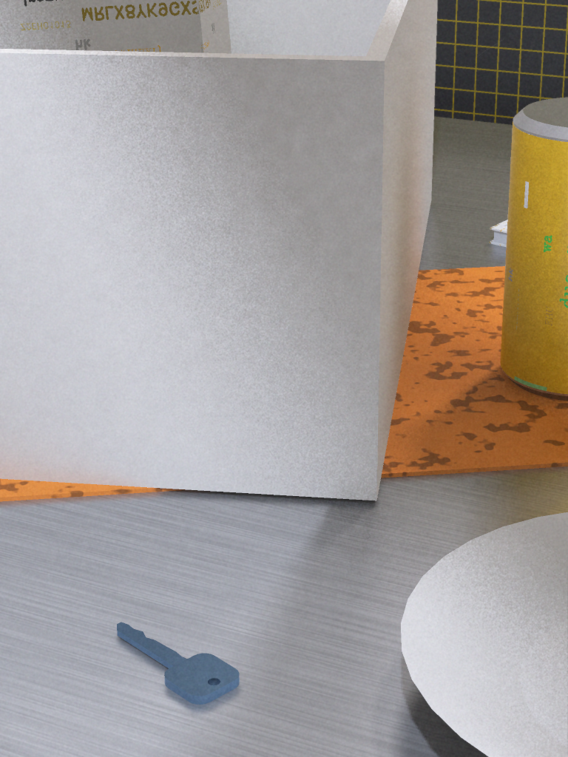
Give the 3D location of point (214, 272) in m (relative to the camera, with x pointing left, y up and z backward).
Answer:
(0.025, 0.039, -0.569)

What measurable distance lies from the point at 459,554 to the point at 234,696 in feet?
0.304

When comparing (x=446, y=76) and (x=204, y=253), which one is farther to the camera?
(x=446, y=76)

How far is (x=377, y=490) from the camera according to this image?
59.9 centimetres

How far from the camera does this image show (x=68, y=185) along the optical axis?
0.563 metres

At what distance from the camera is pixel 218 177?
0.554 m

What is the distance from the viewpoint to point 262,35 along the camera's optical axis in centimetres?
92.7

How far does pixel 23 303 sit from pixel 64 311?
0.053 ft

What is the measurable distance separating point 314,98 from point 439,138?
57.9 centimetres

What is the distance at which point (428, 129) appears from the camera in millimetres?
877

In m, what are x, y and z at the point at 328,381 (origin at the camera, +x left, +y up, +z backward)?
(-0.016, -0.001, -0.580)

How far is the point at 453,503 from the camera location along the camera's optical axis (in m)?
0.598

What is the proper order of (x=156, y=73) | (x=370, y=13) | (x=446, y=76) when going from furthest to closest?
(x=446, y=76) > (x=370, y=13) > (x=156, y=73)

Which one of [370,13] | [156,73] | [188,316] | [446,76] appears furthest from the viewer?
[446,76]

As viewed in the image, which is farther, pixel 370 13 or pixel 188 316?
pixel 370 13

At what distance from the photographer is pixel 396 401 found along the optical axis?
0.683 meters

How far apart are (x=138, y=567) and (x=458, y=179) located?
0.521 m

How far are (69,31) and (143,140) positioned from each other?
0.119 metres

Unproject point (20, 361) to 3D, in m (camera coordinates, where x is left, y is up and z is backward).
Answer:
(0.101, 0.007, -0.595)

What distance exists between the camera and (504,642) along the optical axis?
1.627 ft

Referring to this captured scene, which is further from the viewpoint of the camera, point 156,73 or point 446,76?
point 446,76

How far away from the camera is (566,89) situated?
3.837 feet

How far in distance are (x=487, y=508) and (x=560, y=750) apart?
15.9 centimetres
